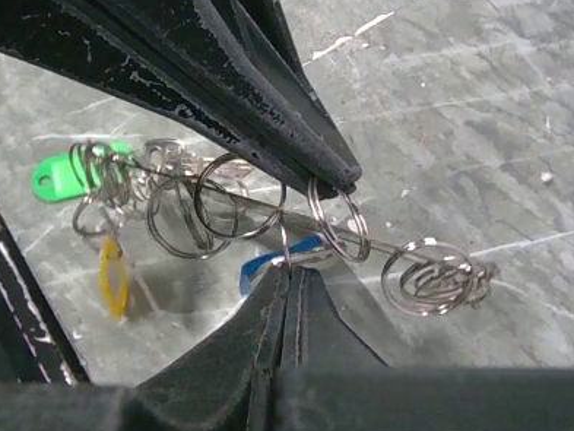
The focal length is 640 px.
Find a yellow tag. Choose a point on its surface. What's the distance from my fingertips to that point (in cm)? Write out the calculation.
Where the fingertips would meet: at (295, 281), depth: about 14.9 cm
Yellow tag: at (113, 276), depth: about 28.5 cm
Forward = object depth - fingertip depth = 28.5 - 14.9 = 13.6 cm
Right of the fingertips: about -8.7 cm
Down from the fingertips: about 1.5 cm
Total distance = sqrt(forward^2 + right^2 + down^2) = sqrt(13.6^2 + (-8.7)^2 + 1.5^2) = 16.2 cm
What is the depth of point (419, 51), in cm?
32.4
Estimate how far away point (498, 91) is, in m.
0.317
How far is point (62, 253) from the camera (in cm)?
28.9
